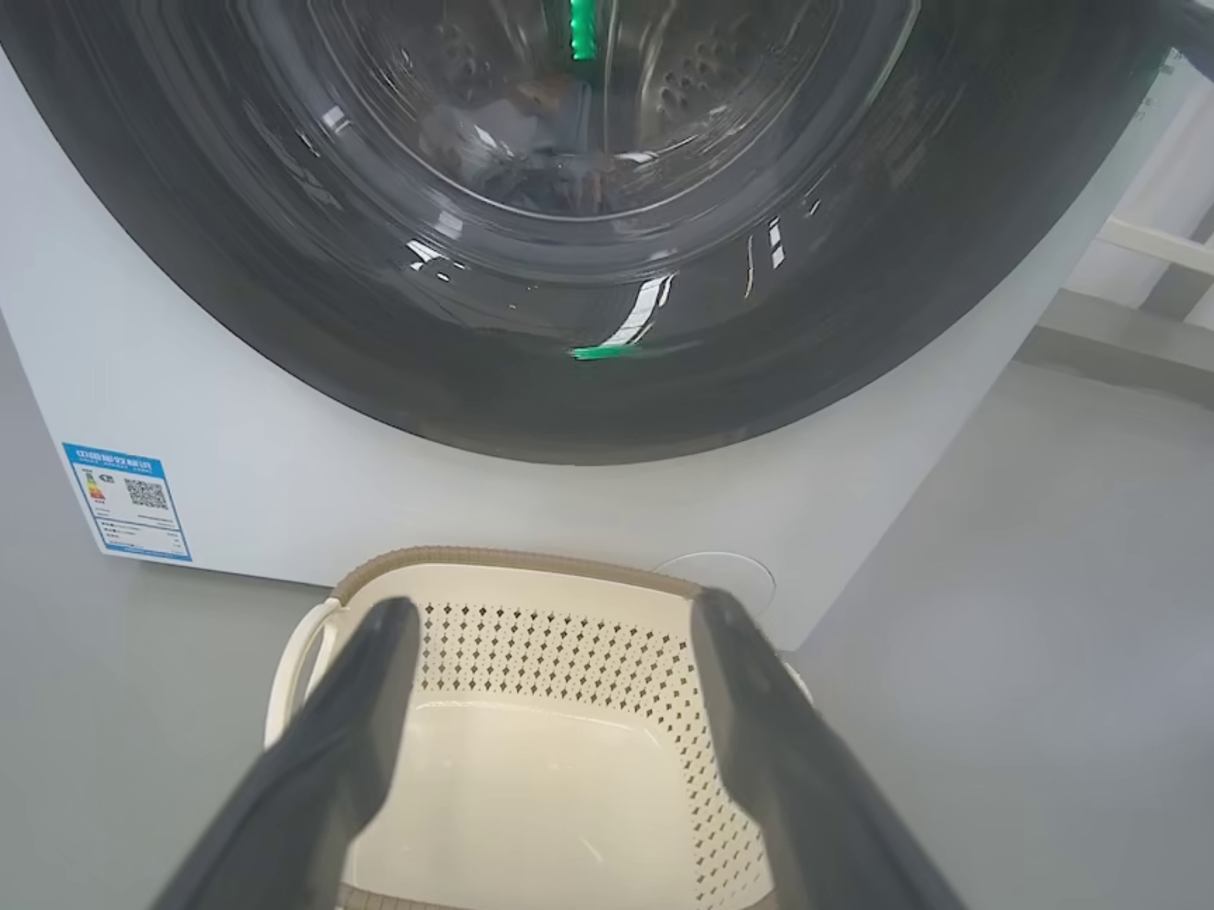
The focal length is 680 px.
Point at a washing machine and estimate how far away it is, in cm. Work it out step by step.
Pixel: (527, 275)
Opposite edges: (7, 323), (1032, 323)
Span in the image = 1032 - 7 = 1025 px
Physical span ≈ 57.3 cm
Distance from the camera = focal length * physical span / span in the image = 680 * 57.3 / 1025 = 38.0 cm
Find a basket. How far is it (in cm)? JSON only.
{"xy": [558, 847], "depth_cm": 44.6}
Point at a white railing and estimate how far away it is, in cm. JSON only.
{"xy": [1158, 240], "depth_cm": 114.9}
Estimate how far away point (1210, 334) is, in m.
1.30
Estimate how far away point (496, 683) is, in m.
0.51
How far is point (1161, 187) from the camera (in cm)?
109.4
